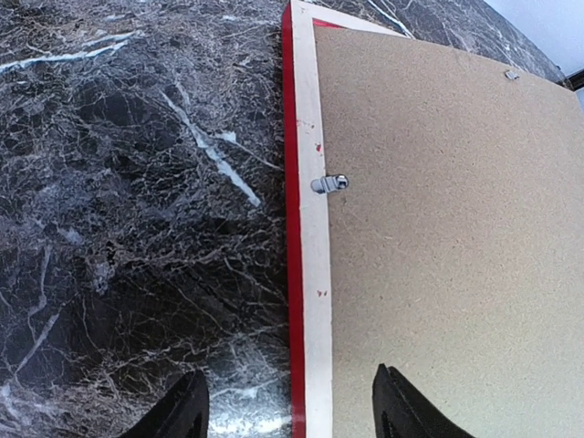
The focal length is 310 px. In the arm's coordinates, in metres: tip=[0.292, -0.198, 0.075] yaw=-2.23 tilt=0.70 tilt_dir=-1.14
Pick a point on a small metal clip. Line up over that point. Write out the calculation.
Small metal clip: pixel (335, 182)
Spot straight below the gripper: (245, 348)
Error right in the image ≈ 0.042 m
Error up in the image ≈ 0.084 m
Image right, in the arm's axes = (cos(yaw), sin(yaw)) = (cos(-2.23), sin(-2.23)) = (-0.612, -0.790)
Image up, in the arm's axes = (-sin(yaw), cos(yaw)) = (0.790, -0.612)
Move = error right × image right + error up × image up = 0.042 × (-0.612, -0.790) + 0.084 × (0.790, -0.612) = (0.041, -0.085) m
Goal = tip + move = (0.292, -0.198) + (0.041, -0.085) = (0.333, -0.283) m
Distance to move = √(0.041² + (-0.085)²) = 0.094 m
Lined up before the move (within 0.02 m)? 0.094 ≥ 0.02, so no
